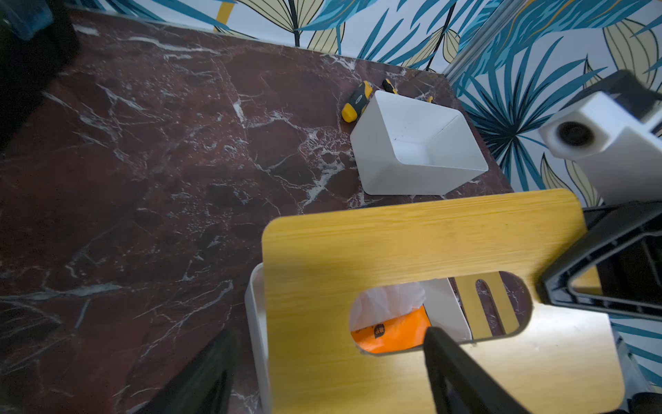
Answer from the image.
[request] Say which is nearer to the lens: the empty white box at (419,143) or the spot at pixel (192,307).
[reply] That's the spot at pixel (192,307).
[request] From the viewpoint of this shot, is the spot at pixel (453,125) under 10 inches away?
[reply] Nope
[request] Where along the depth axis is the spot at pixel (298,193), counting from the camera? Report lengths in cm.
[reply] Close to 34.2 centimeters.
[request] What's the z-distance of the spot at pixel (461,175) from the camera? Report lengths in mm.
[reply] Somewhere near 392 millimeters.
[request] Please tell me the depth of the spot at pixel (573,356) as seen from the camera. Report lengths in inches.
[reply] Looks like 5.4 inches.
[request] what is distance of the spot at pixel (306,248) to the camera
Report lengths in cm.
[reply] 13.8 centimeters.
